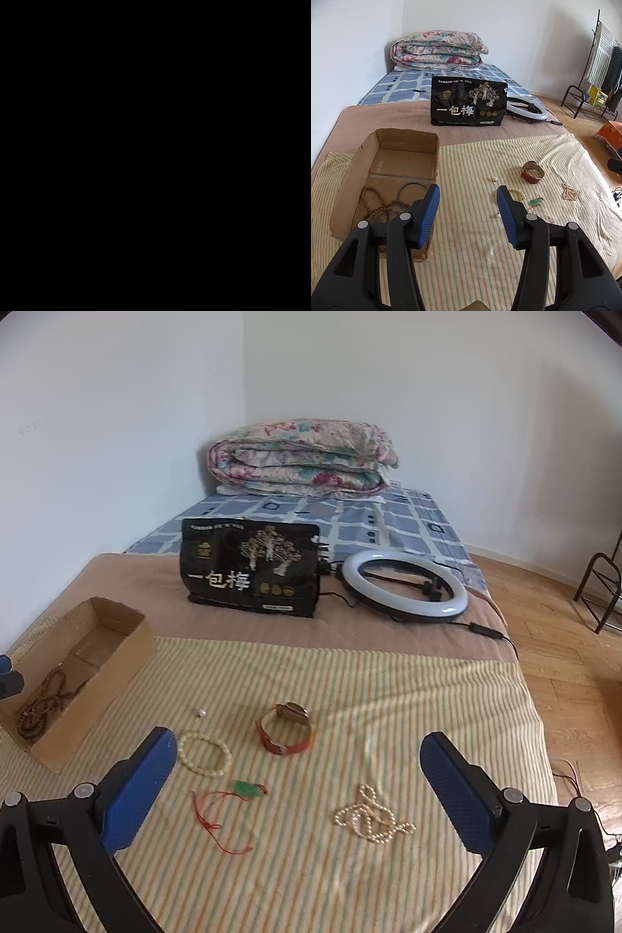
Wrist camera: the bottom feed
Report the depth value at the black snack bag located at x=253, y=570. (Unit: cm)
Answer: 45.2 cm
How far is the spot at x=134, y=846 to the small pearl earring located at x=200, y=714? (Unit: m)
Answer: 0.176 m
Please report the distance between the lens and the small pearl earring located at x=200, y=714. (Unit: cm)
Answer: 31.7 cm
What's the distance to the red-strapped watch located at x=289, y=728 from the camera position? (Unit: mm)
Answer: 314 mm
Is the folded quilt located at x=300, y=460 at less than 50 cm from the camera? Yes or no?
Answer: no
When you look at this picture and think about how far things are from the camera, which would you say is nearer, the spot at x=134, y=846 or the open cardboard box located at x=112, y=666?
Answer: the spot at x=134, y=846
